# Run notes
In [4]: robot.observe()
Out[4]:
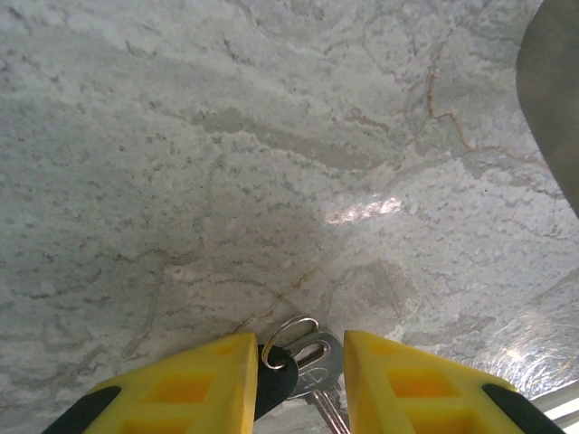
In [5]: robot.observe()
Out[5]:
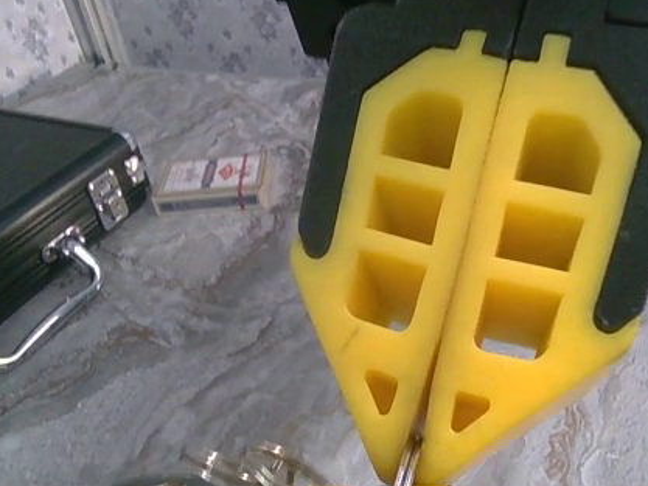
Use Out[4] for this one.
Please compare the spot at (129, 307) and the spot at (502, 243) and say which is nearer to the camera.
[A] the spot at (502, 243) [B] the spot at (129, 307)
B
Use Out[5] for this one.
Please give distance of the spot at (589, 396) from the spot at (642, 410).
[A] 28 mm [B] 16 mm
A
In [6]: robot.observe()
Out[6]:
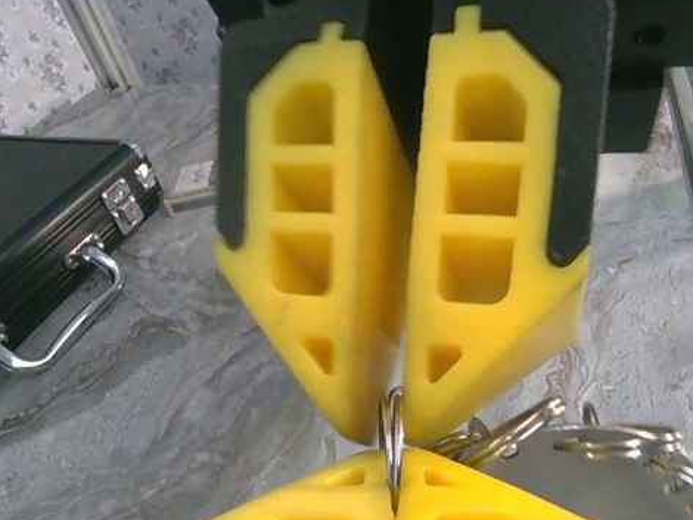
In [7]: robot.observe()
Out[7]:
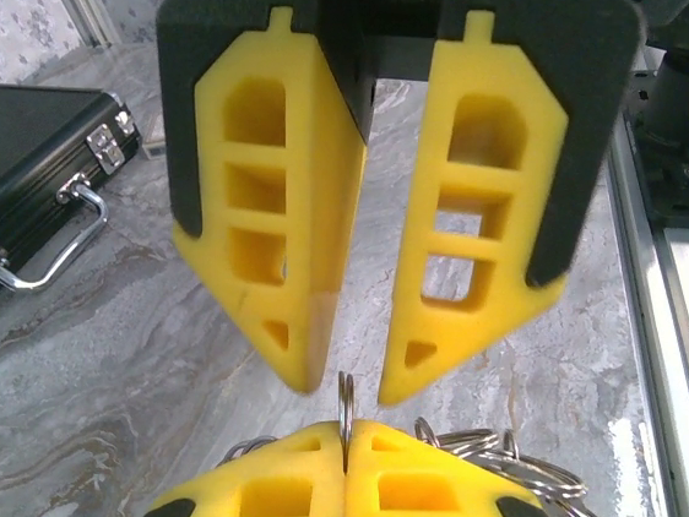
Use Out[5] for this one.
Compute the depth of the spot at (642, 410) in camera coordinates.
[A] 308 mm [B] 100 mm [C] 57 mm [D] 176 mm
A
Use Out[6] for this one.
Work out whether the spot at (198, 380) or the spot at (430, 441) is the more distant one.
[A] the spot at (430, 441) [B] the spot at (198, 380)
B
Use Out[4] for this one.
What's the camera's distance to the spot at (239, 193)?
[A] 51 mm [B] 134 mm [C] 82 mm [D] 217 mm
C
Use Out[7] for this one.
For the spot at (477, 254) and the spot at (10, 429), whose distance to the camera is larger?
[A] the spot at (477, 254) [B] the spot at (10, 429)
B
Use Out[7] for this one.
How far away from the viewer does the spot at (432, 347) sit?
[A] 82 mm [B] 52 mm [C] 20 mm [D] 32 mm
A
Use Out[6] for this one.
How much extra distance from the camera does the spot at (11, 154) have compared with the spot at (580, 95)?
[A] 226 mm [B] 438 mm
B
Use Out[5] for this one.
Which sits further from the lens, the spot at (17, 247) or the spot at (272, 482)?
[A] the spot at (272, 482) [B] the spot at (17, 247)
B
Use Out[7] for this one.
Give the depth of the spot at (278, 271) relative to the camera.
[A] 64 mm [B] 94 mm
B
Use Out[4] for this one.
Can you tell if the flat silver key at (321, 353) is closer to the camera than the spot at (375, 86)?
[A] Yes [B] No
B
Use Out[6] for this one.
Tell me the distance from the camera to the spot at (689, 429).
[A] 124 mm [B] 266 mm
B
